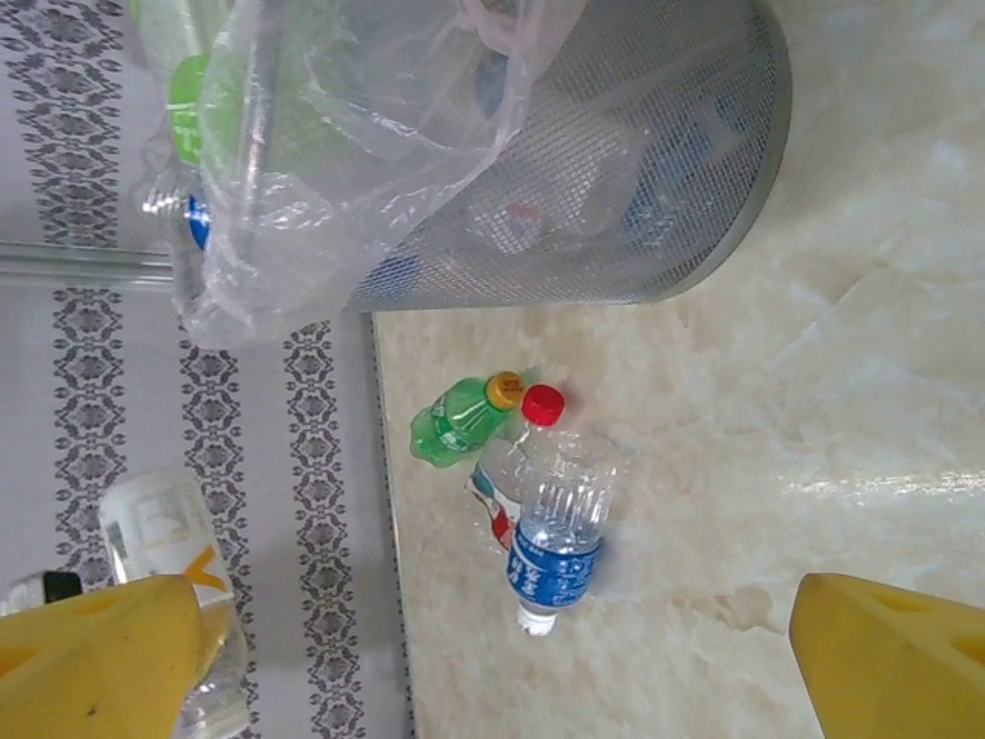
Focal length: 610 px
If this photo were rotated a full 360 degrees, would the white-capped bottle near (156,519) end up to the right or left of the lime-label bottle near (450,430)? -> left
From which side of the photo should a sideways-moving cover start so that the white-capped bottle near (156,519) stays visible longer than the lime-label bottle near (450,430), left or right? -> right
